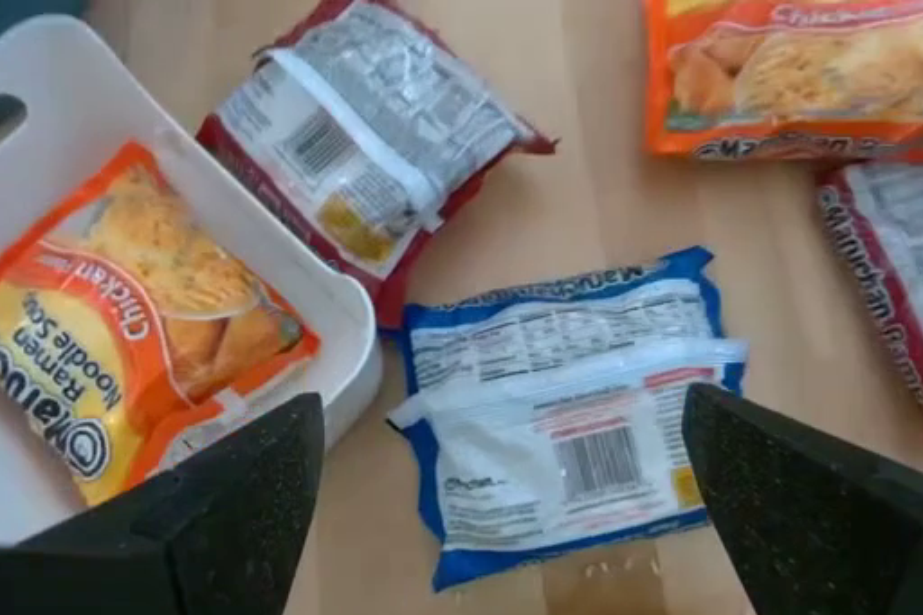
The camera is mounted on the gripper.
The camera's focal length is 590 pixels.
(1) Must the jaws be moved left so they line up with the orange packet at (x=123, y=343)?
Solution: Yes.
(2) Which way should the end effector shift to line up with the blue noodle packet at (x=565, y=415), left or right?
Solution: Right.
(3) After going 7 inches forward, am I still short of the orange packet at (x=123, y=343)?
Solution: No.
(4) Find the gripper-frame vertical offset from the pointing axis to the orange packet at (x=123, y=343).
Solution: 1.2 inches down.
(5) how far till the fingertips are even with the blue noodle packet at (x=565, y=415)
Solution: 3.9 inches.
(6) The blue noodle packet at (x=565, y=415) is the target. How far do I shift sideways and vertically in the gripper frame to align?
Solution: 1.4 inches to the right, 2.2 inches down.
